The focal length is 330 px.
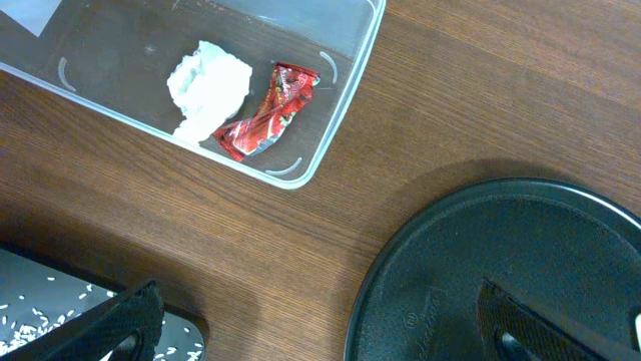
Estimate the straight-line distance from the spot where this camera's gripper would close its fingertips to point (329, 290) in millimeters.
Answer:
228

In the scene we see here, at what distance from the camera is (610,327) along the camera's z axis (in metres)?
0.31

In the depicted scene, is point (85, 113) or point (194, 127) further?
point (85, 113)

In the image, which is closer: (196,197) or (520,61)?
(196,197)

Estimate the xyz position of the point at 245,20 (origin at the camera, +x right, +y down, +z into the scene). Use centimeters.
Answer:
(-8.3, -17.6, 35.4)

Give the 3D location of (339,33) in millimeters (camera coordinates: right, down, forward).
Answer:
(20, -163, 358)

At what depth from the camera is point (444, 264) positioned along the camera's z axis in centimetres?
31.6

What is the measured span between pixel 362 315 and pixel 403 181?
0.14 meters

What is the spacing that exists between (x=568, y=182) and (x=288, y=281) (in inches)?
12.29

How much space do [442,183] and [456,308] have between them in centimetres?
12.3

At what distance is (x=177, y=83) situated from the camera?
12.49 inches

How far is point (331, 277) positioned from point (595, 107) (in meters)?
0.35

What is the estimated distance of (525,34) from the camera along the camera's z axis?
373 mm

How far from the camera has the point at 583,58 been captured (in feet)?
1.22

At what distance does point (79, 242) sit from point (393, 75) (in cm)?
35.8

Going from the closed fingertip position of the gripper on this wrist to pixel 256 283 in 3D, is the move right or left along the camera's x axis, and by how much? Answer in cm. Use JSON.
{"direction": "left", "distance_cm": 6.0}

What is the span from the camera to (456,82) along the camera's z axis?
1.173ft

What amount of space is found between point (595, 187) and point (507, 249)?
0.417 ft

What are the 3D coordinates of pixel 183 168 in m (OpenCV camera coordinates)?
(-0.137, -0.012, 0.324)

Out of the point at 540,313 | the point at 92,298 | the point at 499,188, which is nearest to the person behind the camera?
the point at 540,313

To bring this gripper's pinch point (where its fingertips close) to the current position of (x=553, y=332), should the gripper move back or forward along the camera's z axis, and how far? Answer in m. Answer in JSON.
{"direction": "back", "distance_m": 0.031}

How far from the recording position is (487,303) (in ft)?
0.29

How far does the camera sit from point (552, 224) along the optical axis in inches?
12.92

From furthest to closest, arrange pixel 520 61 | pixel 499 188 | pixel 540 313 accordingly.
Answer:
pixel 520 61, pixel 499 188, pixel 540 313

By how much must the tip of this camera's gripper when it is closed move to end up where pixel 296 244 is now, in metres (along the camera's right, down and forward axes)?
(-0.023, 0.028, 0.223)

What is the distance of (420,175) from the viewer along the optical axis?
336mm

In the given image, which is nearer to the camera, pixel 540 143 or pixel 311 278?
pixel 311 278
